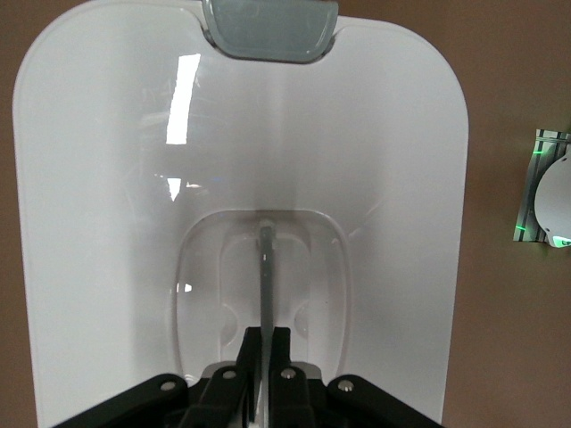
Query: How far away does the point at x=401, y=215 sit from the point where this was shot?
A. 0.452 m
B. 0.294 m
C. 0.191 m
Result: C. 0.191 m
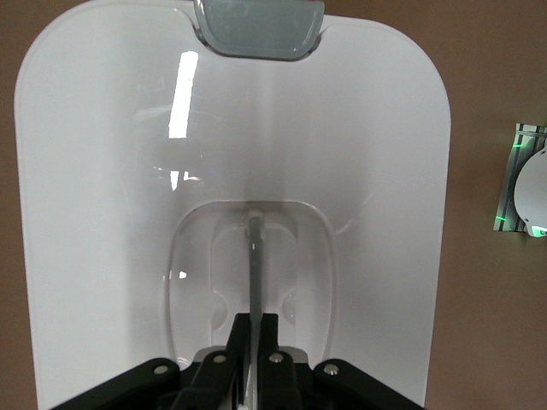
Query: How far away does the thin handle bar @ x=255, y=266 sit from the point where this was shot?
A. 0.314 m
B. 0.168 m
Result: B. 0.168 m
